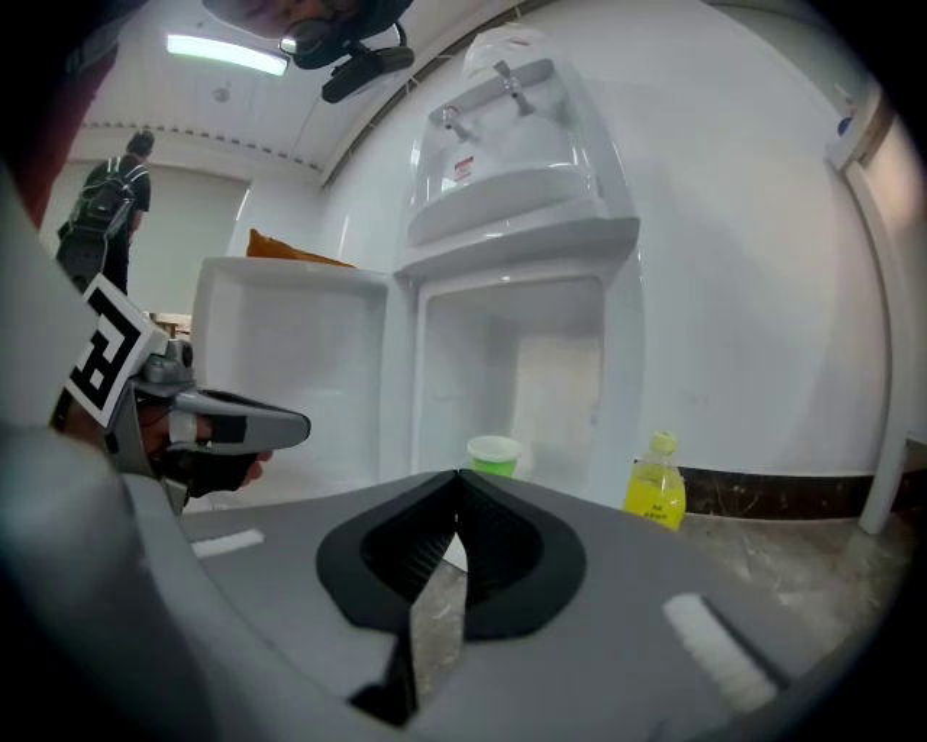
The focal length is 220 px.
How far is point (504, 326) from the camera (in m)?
0.406
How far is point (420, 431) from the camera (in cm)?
30.9
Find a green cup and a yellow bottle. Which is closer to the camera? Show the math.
Green cup: pixel (494, 454), depth ~ 27.2 cm
Yellow bottle: pixel (645, 499), depth ~ 17.4 cm
Comparison: 17.4 < 27.2
Closer: yellow bottle
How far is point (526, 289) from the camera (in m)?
0.250
